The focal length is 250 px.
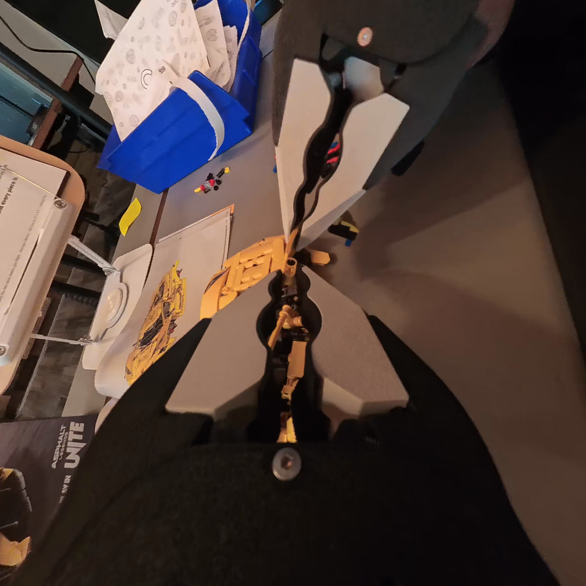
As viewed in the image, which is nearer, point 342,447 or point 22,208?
point 342,447

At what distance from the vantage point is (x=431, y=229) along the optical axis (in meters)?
0.19

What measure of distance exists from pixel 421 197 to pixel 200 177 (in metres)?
0.37

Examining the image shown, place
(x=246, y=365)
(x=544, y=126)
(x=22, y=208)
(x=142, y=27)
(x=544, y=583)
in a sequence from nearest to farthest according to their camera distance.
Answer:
(x=544, y=583), (x=246, y=365), (x=544, y=126), (x=22, y=208), (x=142, y=27)

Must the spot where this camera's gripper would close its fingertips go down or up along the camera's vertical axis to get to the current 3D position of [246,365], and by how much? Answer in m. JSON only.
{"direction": "down", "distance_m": 0.037}

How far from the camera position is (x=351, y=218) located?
227mm

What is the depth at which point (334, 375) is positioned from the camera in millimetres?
73

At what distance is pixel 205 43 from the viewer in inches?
14.09

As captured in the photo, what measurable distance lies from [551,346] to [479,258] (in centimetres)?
6.2

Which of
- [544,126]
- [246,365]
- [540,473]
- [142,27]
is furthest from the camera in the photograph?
[142,27]

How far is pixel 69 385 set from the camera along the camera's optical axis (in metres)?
2.13

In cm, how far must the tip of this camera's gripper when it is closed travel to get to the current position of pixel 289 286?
4.5

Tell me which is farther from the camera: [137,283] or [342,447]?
[137,283]

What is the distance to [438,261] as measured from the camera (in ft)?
0.58

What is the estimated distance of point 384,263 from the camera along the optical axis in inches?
7.81

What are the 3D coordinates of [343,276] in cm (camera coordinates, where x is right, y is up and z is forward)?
(4.5, 1.4, 21.5)

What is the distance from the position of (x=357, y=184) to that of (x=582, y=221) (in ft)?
0.39

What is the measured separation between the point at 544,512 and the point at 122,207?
3260 millimetres

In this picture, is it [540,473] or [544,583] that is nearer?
[544,583]

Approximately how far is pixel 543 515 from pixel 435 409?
12.4cm

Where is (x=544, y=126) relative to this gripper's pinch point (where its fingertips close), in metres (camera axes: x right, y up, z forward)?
(0.156, 0.089, 0.000)

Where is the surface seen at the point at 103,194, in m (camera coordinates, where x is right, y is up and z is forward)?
(-2.402, 1.250, 3.113)

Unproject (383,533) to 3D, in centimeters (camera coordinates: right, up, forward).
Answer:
(1.5, -4.0, 4.1)

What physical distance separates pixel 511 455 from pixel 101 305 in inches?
24.36

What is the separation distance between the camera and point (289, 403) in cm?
16.2

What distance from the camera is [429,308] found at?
0.17 m

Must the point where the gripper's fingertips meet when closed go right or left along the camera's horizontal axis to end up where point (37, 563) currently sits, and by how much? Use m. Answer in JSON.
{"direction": "left", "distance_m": 0.042}
